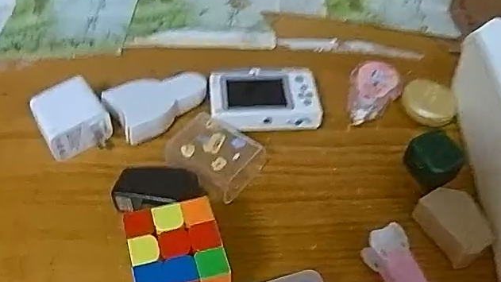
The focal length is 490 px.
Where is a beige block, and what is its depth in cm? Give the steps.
Location: (448, 214)
Edge pixels: (430, 193), (481, 253)
Size in the image = √((481 − 430)² + (253 − 193)²) = 79 px
True size ≈ 5.9 cm
Distance = focal length × true size ÷ size in the image = 490 × 5.9 ÷ 79 = 36.6 cm
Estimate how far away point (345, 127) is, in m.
0.423
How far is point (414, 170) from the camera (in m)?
0.369
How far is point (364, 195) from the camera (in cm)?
38.4
